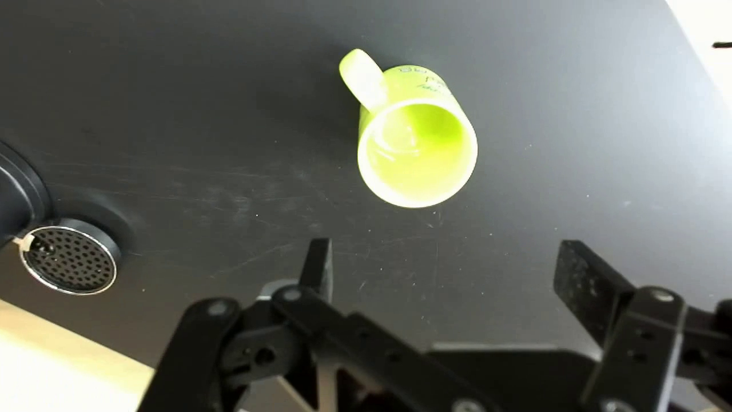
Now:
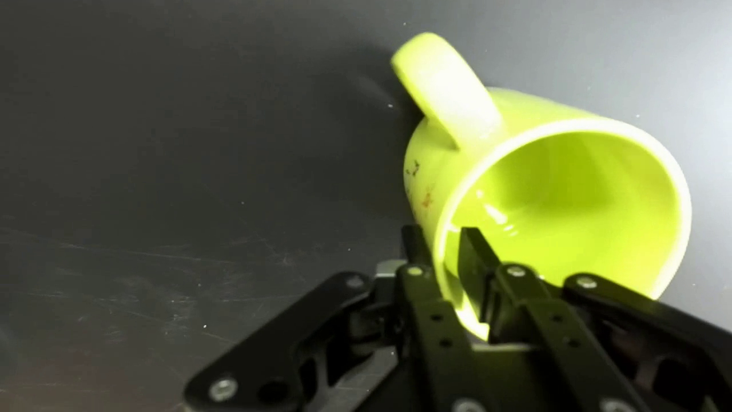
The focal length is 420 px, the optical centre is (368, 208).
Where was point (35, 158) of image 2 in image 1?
[159, 119]
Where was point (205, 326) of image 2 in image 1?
[256, 215]
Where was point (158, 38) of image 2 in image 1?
[225, 51]
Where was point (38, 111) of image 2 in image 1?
[160, 93]
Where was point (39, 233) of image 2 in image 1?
[161, 161]
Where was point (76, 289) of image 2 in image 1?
[182, 194]
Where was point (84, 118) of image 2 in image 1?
[185, 96]
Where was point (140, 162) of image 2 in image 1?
[217, 120]
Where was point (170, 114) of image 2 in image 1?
[233, 92]
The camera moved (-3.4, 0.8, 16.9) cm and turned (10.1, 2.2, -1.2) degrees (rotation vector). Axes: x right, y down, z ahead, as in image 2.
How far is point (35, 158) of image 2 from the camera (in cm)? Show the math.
Same point in image 1: (159, 119)
Lens distortion: small
Without the rotation = (159, 119) rotated by (-10.1, -2.2, 1.2) degrees = (145, 189)
Shift in x = 145 - 35 = 110 px
Pixels from centre = 145 - 368 = -223 px
Depth = (focal length * move right - pixels from centre * move ahead) / shift = (420 * (-3.4) - (-223) * 16.9) / 110 = (-1428 - (-3768.7)) / 110 = 2340.7 / 110 = 21.3 cm
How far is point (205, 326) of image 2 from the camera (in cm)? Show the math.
Same point in image 1: (256, 215)
Lens distortion: small
Without the rotation = (256, 215) rotated by (-10.1, -2.2, 1.2) degrees = (235, 288)
Shift in y = 288 - 326 = -38 px
Pixels from centre = 288 - 208 = 80 px
Depth = (focal length * move down - pixels from centre * move ahead) / shift = (420 * 0.8 - 80 * 16.9) / (-38) = (336 - 1352) / (-38) = -1016 / (-38) = 26.7 cm
